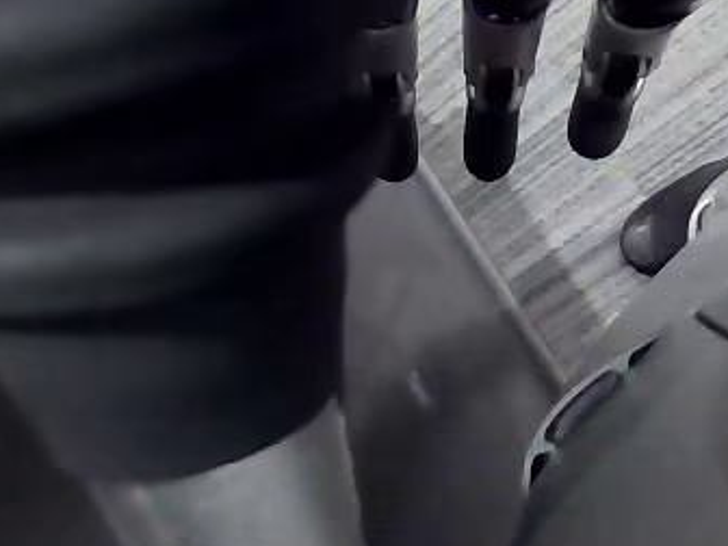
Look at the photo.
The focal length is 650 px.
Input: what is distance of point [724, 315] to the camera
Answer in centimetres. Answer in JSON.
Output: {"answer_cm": 9}
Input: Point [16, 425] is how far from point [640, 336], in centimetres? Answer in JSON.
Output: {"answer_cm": 13}
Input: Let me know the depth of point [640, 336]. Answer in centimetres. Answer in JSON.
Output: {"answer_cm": 16}
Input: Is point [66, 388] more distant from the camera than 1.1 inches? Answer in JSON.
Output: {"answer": true}
